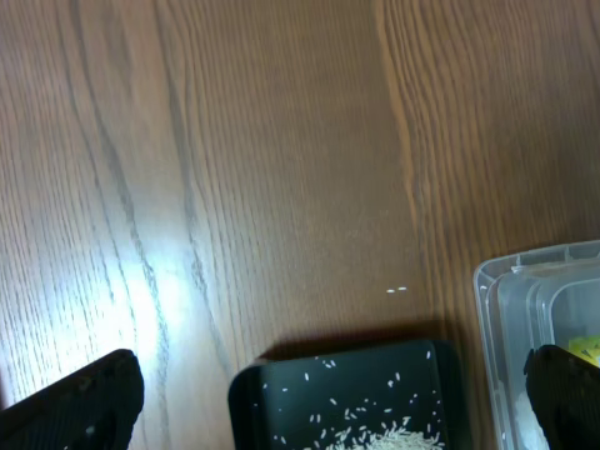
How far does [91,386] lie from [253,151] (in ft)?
0.988

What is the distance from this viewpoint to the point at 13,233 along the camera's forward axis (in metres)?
0.373

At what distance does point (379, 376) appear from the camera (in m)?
0.358

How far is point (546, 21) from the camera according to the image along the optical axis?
357 mm

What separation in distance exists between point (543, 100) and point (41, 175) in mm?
457

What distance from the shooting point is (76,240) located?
37.1 cm

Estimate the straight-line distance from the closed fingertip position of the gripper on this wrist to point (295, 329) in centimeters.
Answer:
27.4

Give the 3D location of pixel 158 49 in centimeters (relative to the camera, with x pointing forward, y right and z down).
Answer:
(37.0, -12.5, -15.6)

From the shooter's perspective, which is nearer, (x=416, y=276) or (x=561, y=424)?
(x=561, y=424)

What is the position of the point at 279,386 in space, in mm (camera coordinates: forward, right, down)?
(361, -17, 143)

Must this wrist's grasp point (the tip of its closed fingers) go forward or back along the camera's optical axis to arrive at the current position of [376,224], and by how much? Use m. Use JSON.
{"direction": "forward", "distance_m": 0.266}

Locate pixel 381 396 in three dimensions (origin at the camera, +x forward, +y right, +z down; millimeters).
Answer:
(357, 74, 154)

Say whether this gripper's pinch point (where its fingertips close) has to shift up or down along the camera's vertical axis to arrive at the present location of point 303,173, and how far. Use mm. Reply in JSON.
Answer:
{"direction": "up", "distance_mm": 80}

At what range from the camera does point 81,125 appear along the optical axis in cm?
37.2

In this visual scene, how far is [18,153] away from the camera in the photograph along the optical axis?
1.226ft

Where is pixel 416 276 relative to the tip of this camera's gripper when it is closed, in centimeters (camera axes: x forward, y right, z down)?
(26.4, 9.9, 1.3)

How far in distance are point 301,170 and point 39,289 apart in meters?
0.253

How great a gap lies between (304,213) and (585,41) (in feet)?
1.008

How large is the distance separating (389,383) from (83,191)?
32.0 cm

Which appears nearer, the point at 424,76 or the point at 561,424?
the point at 561,424

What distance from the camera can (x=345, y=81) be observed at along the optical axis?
36.3 centimetres

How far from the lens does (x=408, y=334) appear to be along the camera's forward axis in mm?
359

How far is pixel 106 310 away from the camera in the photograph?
36.9 cm

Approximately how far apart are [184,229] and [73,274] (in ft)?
0.344

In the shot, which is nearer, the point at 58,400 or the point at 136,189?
the point at 58,400
